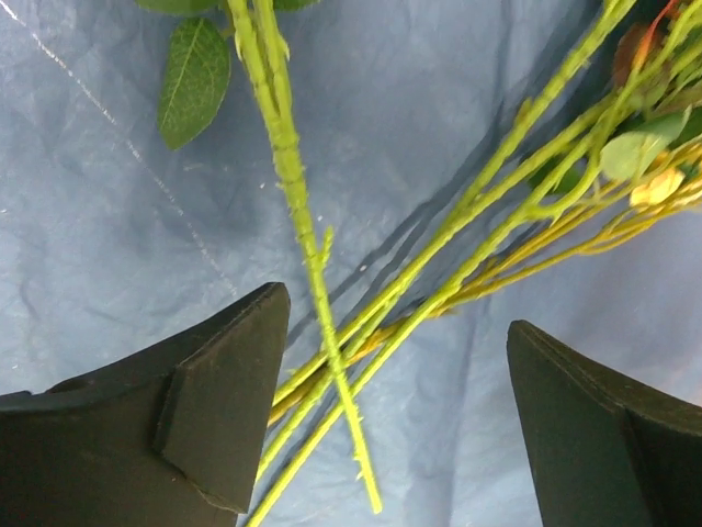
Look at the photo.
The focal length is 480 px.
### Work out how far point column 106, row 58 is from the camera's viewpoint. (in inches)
5.1 inches or so.

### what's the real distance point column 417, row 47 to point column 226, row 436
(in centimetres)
I get 12.9 centimetres.

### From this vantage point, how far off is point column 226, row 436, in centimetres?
That's 10.5 centimetres.

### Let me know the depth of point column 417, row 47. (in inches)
It's 6.1 inches away.

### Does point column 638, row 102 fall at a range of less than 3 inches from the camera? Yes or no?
No.

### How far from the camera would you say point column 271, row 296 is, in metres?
The depth is 0.146 metres.

